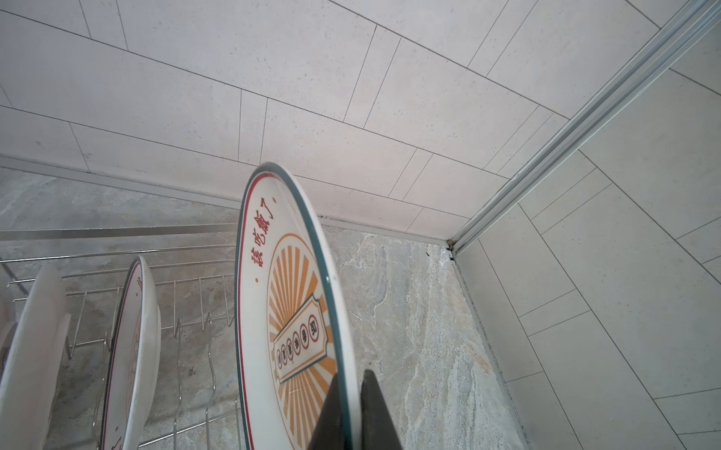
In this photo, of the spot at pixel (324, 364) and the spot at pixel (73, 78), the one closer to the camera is the spot at pixel (324, 364).
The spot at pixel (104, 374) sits 11.3 inches from the camera.
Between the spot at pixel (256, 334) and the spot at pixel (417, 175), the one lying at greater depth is the spot at pixel (417, 175).
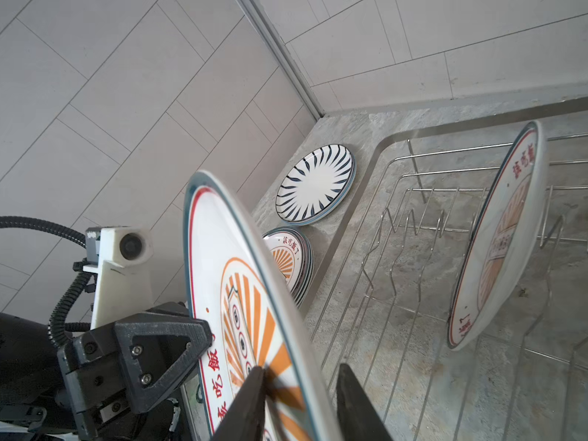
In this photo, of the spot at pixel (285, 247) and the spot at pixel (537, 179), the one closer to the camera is the spot at pixel (537, 179).
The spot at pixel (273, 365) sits 3.4 inches from the camera.
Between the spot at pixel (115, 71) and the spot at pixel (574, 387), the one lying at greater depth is the spot at pixel (115, 71).
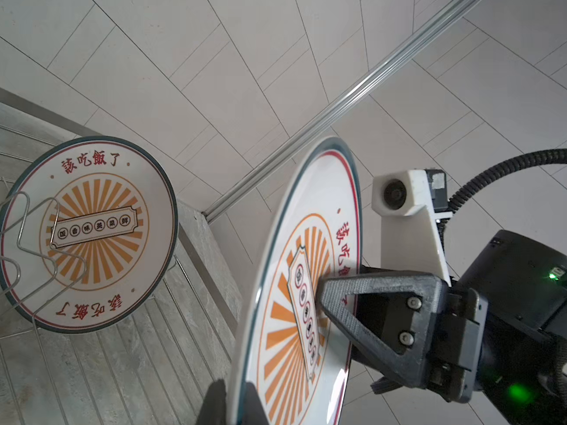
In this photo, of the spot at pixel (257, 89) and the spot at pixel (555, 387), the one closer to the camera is the spot at pixel (555, 387).
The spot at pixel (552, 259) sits 9.8 inches from the camera.
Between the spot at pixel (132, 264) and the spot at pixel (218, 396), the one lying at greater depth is the spot at pixel (132, 264).
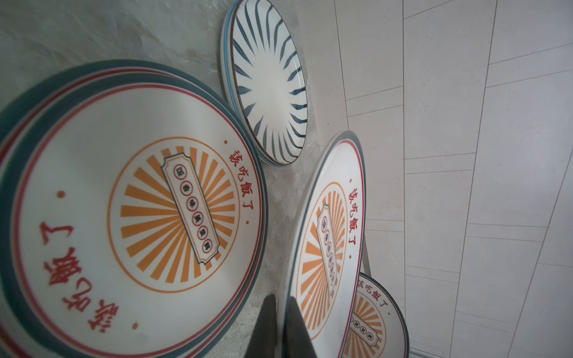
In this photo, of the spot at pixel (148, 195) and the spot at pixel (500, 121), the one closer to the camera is the spot at pixel (148, 195).
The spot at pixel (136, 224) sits 4.9 inches from the camera.
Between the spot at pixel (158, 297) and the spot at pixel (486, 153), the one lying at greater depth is the spot at pixel (486, 153).
